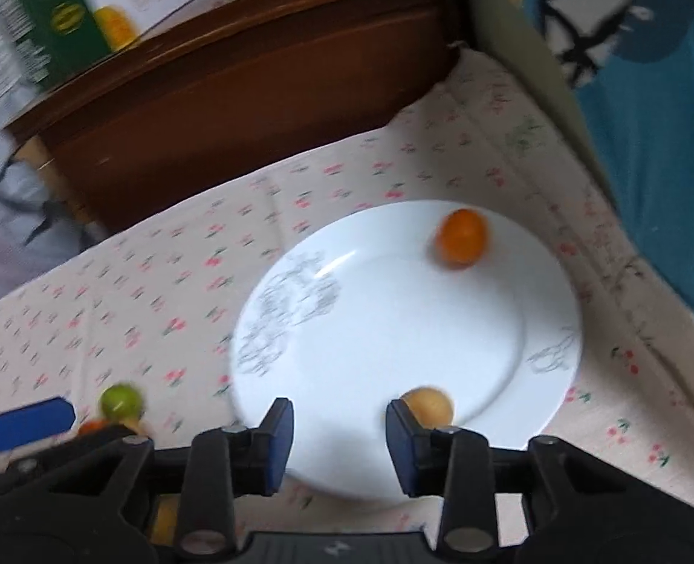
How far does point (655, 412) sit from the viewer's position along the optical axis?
179 mm

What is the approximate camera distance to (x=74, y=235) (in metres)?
0.671

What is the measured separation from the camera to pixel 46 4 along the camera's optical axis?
28.3 cm

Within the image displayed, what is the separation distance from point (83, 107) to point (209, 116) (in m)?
0.136

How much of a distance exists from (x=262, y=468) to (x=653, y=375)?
0.630 feet

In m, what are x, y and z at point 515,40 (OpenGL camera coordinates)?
(0.114, 0.165, -0.259)

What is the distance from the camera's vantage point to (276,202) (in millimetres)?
383

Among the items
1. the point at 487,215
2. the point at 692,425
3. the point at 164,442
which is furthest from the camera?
the point at 487,215

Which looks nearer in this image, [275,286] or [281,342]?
[281,342]

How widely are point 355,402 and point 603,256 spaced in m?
0.154

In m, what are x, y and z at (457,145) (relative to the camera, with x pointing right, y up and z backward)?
(0.087, 0.109, -0.338)

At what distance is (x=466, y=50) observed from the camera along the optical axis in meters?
0.341

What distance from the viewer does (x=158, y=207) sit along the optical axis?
1.593 ft

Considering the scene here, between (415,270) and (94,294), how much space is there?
0.980 feet

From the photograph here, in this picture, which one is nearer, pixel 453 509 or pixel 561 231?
pixel 453 509

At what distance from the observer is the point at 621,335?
0.650ft

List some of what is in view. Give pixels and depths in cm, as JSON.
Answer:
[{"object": "orange", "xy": [461, 237], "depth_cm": 27.1}, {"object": "small brown fruit", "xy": [430, 405], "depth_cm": 20.2}, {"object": "white plate", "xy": [390, 333], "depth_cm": 26.6}, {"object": "dark wooden headboard", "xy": [245, 97], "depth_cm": 39.5}]

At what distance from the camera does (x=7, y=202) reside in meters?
0.551
